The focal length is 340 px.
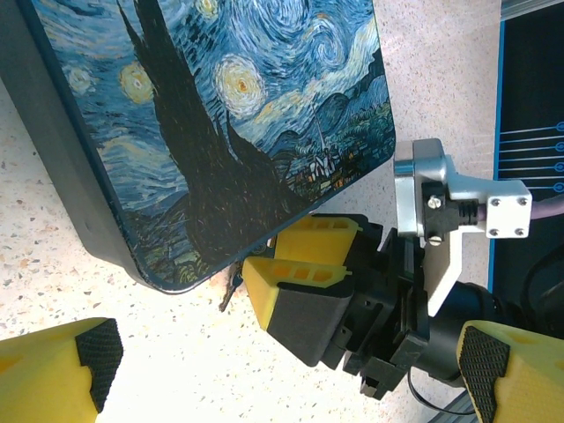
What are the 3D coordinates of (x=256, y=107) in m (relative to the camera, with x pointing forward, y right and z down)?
(0.149, -0.011, -0.045)

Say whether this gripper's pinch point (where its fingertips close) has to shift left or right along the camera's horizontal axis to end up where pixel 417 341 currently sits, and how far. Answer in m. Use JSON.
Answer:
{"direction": "right", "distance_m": 0.059}

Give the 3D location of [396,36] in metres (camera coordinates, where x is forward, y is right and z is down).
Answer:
(0.363, 0.122, -0.186)

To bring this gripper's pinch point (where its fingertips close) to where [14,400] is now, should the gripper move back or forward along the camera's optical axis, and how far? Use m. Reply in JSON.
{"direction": "back", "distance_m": 0.033}

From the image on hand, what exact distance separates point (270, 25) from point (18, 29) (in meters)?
0.09

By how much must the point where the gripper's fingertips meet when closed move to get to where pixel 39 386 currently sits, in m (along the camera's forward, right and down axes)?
(-0.028, -0.048, -0.001)

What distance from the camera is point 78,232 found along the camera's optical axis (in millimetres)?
155

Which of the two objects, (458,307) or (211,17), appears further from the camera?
(458,307)

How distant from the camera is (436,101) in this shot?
440mm

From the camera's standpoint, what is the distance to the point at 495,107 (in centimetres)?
62.5

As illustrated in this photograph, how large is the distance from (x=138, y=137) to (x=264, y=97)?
60 millimetres

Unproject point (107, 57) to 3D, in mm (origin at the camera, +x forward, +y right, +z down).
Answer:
(109, -56, -49)

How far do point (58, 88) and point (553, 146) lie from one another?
76.6 centimetres

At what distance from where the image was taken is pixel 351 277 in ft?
0.58

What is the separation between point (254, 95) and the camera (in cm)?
14.8

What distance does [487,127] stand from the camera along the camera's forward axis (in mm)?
595

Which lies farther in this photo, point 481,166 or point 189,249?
point 481,166

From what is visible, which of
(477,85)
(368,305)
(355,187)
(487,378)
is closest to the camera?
(487,378)

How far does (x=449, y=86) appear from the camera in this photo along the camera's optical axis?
1.542 feet

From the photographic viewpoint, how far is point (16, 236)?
142 mm

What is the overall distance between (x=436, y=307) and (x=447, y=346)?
0.082ft

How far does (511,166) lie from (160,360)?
2.352 feet

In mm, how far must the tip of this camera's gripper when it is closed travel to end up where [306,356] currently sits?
109

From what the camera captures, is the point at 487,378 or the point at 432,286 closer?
the point at 487,378

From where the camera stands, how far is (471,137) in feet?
1.76

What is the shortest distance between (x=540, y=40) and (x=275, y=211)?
2.503 ft

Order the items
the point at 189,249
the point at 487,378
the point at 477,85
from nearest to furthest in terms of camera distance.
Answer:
the point at 487,378
the point at 189,249
the point at 477,85
